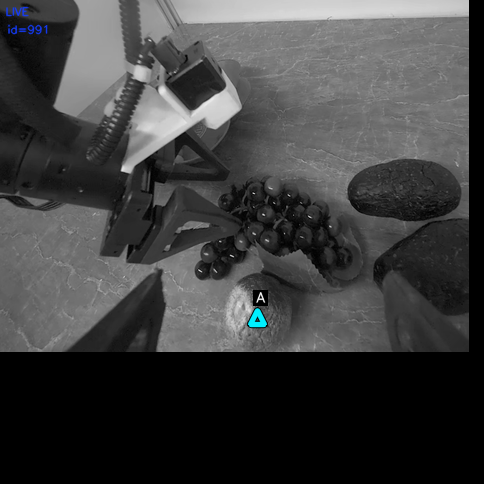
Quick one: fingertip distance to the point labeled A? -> 4.8 in.
